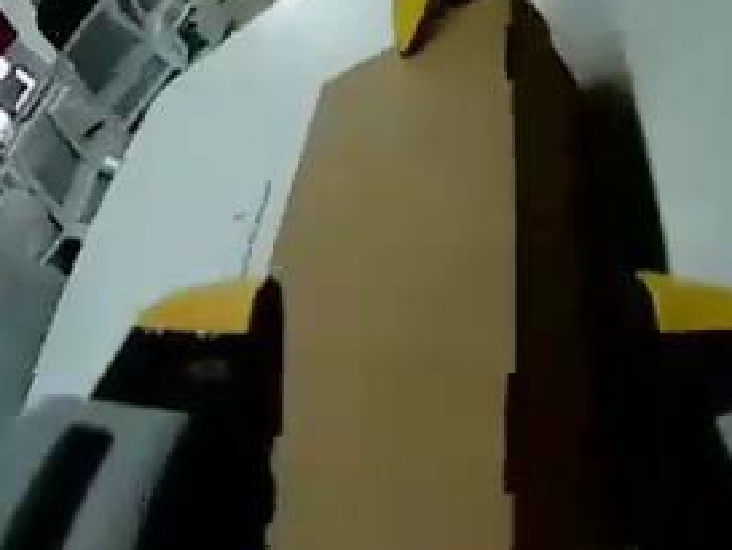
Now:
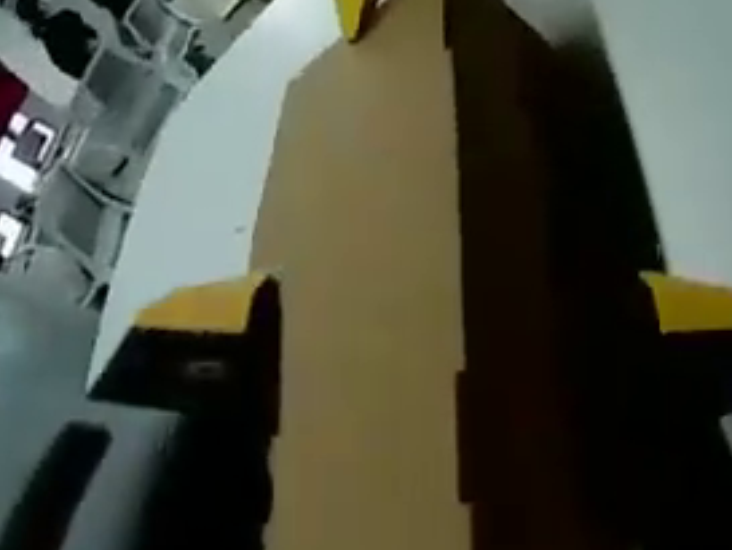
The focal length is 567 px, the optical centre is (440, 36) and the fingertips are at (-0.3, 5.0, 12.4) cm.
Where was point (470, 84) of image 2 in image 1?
[525, 119]
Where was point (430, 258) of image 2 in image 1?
[478, 275]
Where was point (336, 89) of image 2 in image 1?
[376, 99]
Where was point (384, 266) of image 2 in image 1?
[429, 279]
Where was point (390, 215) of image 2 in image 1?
[437, 232]
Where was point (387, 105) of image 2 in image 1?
[434, 123]
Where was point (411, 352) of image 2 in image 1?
[452, 360]
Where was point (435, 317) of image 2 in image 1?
[480, 329]
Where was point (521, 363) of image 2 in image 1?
[544, 374]
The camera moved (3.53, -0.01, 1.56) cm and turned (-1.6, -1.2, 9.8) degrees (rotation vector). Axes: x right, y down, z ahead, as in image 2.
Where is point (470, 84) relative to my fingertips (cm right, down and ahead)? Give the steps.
In image 1: (525, 119)
Lens distortion: small
With the camera's turn undone = (525, 119) rotated by (1.6, 1.2, -9.8) degrees = (548, 87)
Shift in x = 548 - 470 = 78 px
Pixels from centre = 548 - 440 = 108 px
Depth = (focal length × move right - pixels from centre × move ahead) / shift = (567 × 3.53 - 108 × 1.56) / 78 = (2001.51 - 168.48) / 78 = 1833.03 / 78 = 23.5 cm
Right of the camera = (x - centre x) × depth / focal length = (470 - 440) × 23.5 / 567 = 1.2 cm
Down from the camera = (y - centre y) × depth / focal length = (84 - 36) × 23.5 / 567 = 2.0 cm
From the fingertips = (right, down, depth) - fingertips = (1.2, 2.0, 23.5) - (-0.3, 5.0, 12.4) = (1.5, -3.0, 11.1) cm
Is that point where the fingertips would close? no
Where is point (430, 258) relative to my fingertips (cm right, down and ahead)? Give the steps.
In image 1: (478, 275)
Lens distortion: large, but it mostly cancels out here
With the camera's turn undone = (478, 275) rotated by (1.6, 1.2, -9.8) degrees = (528, 246)
Shift in x = 528 - 430 = 98 px
Pixels from centre = 528 - 440 = 88 px
Depth = (focal length × move right - pixels from centre × move ahead) / shift = (567 × 3.53 - 88 × 1.56) / 98 = (2001.51 - 137.28) / 98 = 1864.23 / 98 = 19.0 cm
Right of the camera ≈ -0.3 cm
Down from the camera ≈ 7.9 cm
From the fingertips = (right, down, depth) - fingertips = (-0.3, 7.9, 19.0) - (-0.3, 5.0, 12.4) = (0.0, 2.9, 6.6) cm
Is that point where the fingertips would close? no
